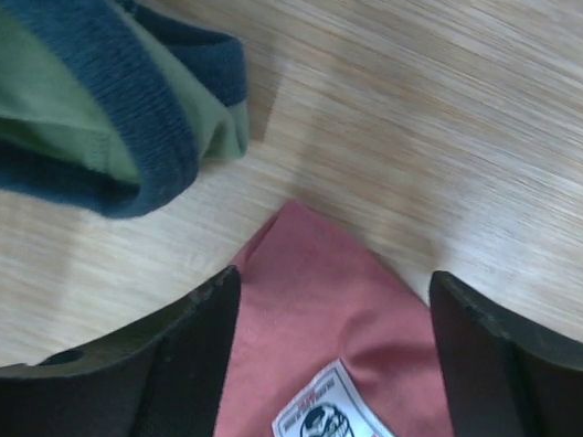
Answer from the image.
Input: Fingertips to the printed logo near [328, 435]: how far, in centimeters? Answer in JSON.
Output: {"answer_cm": 7}
